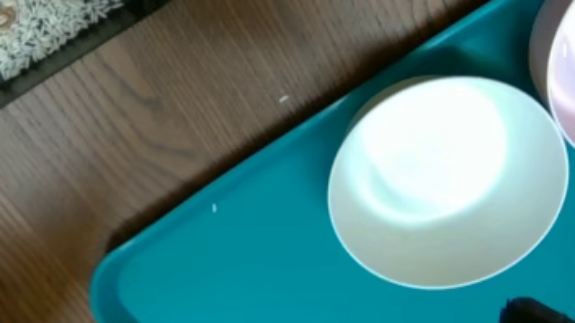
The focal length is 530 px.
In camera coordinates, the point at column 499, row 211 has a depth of 313 mm.
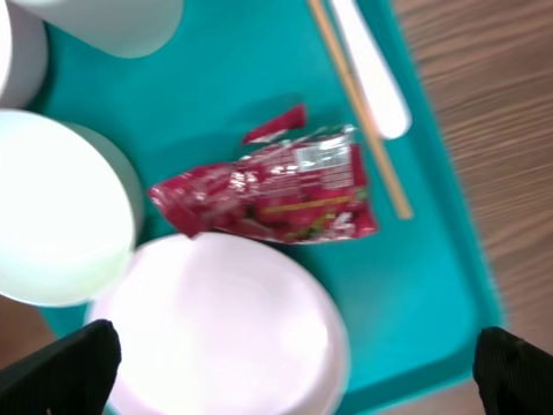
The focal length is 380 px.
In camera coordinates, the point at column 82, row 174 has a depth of 260 mm.
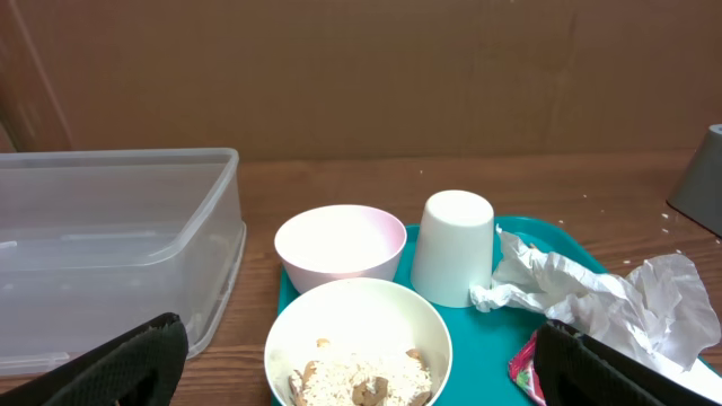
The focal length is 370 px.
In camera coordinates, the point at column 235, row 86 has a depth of 543 mm.
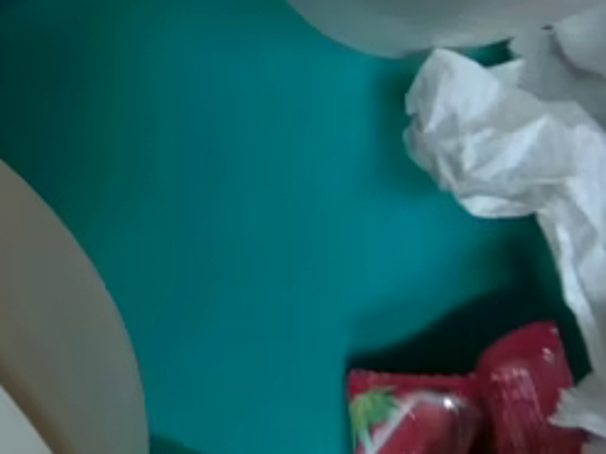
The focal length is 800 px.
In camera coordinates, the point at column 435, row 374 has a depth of 196 mm.
